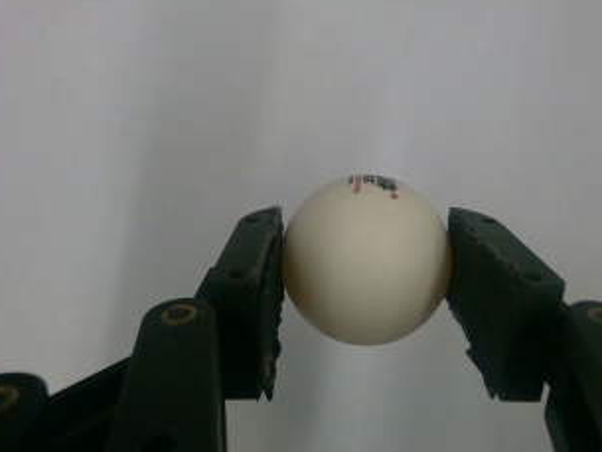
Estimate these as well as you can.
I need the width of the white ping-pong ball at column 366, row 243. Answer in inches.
I'd estimate 1.3in.

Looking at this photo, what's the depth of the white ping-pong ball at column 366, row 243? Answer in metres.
It's 0.076m away.

